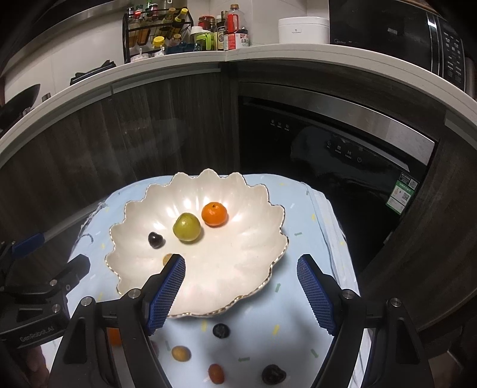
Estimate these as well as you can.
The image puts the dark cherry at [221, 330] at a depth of 7.7 inches.
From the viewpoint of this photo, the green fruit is 11.3 inches away.
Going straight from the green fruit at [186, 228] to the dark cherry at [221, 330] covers 6.5 inches.
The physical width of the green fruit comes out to 1.7 inches.
